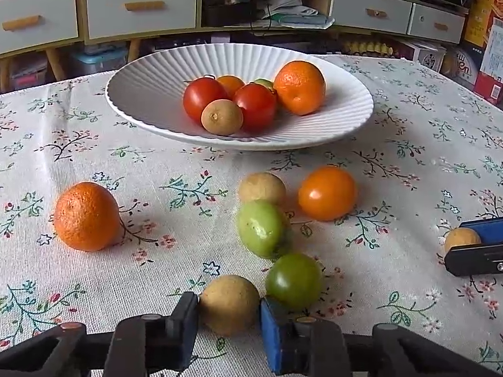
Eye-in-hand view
1. Sweeping across the picture rightward, which of the orange tomato at (x=327, y=194) or the brown longan gets touched last?
The orange tomato
2. If the mandarin at (x=299, y=88) and the brown longan were towed in a line straight toward the camera, would the mandarin at (x=299, y=88) be in front?
No
3. After releasing the brown longan, which way in the camera image should the wrist move to get to the orange tomato at (x=327, y=194), left or right?
Right
4. If a waterline drawn on the image rose steadily from its bottom edge, which of the orange tomato at (x=327, y=194) or the mandarin at (x=299, y=88) would it reach first?
The orange tomato
